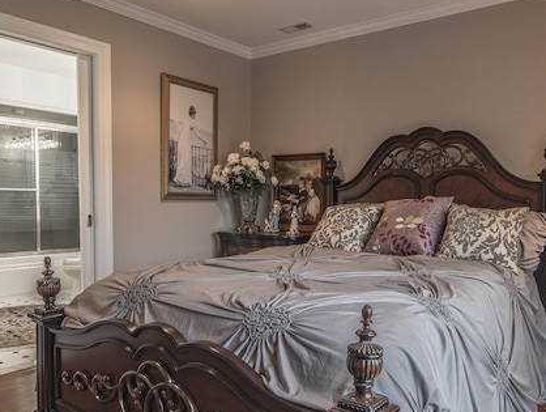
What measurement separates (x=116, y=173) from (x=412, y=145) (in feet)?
7.27

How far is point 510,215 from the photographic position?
2.82m

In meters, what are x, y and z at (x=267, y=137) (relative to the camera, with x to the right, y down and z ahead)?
(-0.05, -0.64, 4.72)

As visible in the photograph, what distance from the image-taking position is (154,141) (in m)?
4.06

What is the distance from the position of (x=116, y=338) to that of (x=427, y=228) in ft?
6.21

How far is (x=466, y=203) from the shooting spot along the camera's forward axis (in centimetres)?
334

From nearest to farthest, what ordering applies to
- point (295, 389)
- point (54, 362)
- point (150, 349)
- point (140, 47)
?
1. point (295, 389)
2. point (150, 349)
3. point (54, 362)
4. point (140, 47)

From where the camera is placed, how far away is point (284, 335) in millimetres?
1520

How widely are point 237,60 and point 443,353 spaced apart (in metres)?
3.77

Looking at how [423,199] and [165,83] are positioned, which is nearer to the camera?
[423,199]

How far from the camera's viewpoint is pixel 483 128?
3393 mm

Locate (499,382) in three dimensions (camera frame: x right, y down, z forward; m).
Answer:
(0.92, 0.72, 1.91)

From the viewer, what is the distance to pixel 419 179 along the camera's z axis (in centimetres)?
356

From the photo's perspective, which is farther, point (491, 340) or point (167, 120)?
point (167, 120)

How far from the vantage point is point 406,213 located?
310 centimetres

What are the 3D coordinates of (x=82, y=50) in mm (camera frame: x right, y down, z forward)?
(-1312, -1077, 3607)

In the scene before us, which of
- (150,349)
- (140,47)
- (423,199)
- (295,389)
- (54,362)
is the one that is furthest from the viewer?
(140,47)

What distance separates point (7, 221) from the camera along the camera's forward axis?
234 inches

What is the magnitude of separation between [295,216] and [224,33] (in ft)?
5.51

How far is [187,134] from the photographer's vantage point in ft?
14.1

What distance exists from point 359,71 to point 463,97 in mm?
917

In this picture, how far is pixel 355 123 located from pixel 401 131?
43 cm

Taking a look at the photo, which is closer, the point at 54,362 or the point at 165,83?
the point at 54,362
